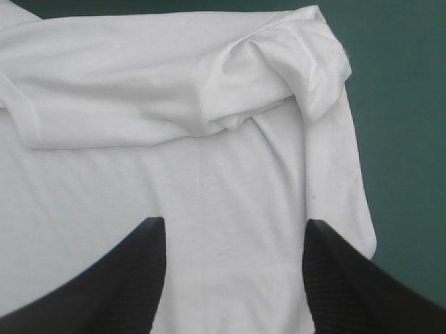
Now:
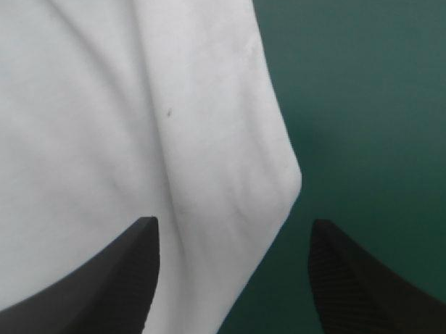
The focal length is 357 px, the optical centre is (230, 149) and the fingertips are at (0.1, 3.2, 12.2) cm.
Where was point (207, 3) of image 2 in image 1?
[337, 153]
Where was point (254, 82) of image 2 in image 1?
[355, 191]
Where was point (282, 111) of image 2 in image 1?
[369, 207]
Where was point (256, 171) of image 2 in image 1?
[353, 234]
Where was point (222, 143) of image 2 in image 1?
[336, 217]
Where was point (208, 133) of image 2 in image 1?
[330, 211]
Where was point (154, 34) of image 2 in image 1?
[312, 162]
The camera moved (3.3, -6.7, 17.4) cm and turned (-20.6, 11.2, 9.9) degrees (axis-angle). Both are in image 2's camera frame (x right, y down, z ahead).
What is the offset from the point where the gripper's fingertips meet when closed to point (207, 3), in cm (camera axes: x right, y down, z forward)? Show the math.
In image 1: (337, 153)
Lens distortion: small
With the camera's turn undone = (337, 153) rotated by (20.6, -11.2, -9.9) degrees = (256, 9)
Parallax in x = 256 - 207 = 49 px
Pixels from centre = 256 - 230 = 26 px
Depth = (focal length × move right - pixels from centre × move ahead) / parallax = (357 × 3.3 - 26 × 17.4) / 49 = (1178.1 - 452.4) / 49 = 725.7 / 49 = 14.8 cm
Right of the camera = (x - centre x) × depth / focal length = (207 - 230) × 14.8 / 357 = -1.0 cm
Down from the camera = (y - centre y) × depth / focal length = (3 - 149) × 14.8 / 357 = -6.1 cm
Offset = (right, down, depth) - fingertips = (-1.0, -6.1, 14.8) - (0.1, 3.2, 12.2) = (-1.1, -9.3, 2.6) cm
Would the fingertips close on that exact spot? no
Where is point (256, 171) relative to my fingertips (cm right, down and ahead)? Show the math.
In image 1: (353, 234)
Lens distortion: small
With the camera's turn undone = (353, 234) rotated by (20.6, -11.2, -9.9) degrees = (279, 88)
Parallax in y = 88 - 171 = -83 px
Pixels from centre = 88 - 149 = -61 px
Depth = (focal length × move down - pixels from centre × move ahead) / parallax = (357 × (-6.7) - (-61) × 17.4) / (-83) = (-2391.9 - (-1061.4)) / (-83) = -1330.5 / (-83) = 16.0 cm
Right of the camera = (x - centre x) × depth / focal length = (256 - 230) × 16.0 / 357 = 1.2 cm
Down from the camera = (y - centre y) × depth / focal length = (171 - 149) × 16.0 / 357 = 1.0 cm
Offset = (right, down, depth) - fingertips = (1.2, 1.0, 16.0) - (0.1, 3.2, 12.2) = (1.1, -2.2, 3.8) cm
Would the fingertips close on that exact spot? no
